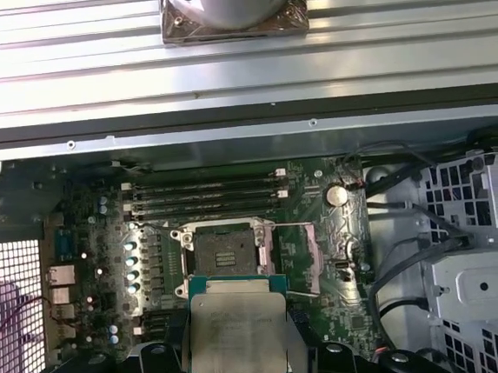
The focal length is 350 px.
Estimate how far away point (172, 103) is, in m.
0.373
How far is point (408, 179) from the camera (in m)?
0.356
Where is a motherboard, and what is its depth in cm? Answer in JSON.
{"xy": [142, 231], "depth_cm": 33.8}
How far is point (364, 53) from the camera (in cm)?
37.0
